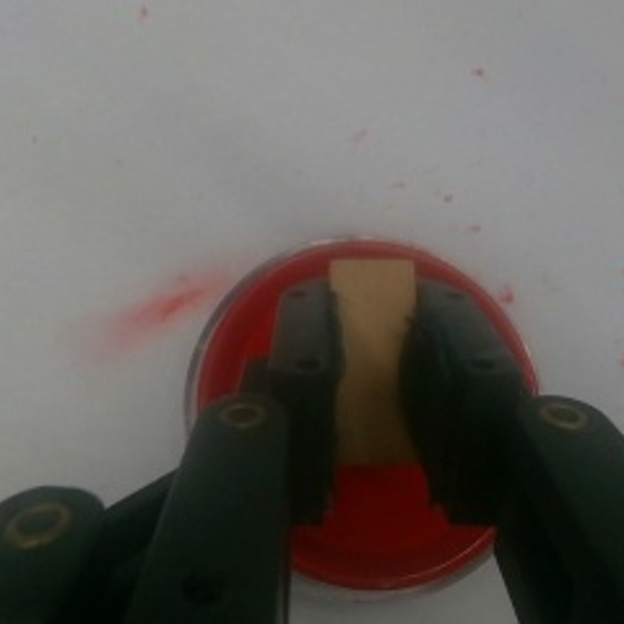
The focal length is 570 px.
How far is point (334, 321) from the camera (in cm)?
9.5
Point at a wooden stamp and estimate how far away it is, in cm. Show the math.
Pixel: (373, 341)
Opposite edges: (371, 261), (378, 464)
Size in the image = √((378 - 371)² + (464 - 261)²) = 203 px
Real size ≈ 3.6 cm
Depth = focal length × real size / size in the image = 570 × 3.6 / 203 = 10.1 cm
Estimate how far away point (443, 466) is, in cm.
8.1
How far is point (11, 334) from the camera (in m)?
0.133
